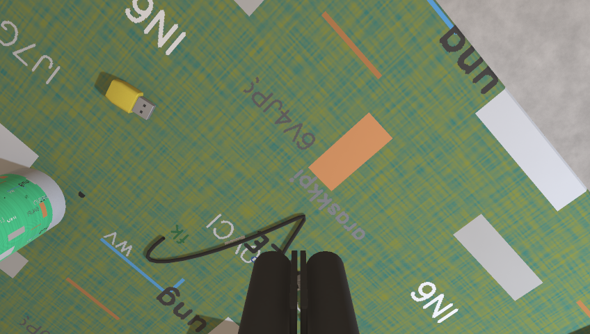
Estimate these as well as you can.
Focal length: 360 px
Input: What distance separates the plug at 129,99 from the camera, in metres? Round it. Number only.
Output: 0.25
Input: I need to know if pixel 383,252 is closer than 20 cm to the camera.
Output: No
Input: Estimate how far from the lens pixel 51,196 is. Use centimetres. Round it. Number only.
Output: 27
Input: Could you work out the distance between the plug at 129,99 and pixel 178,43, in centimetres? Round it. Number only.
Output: 5
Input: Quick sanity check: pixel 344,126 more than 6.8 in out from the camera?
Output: Yes
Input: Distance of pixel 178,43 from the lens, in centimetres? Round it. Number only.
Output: 24
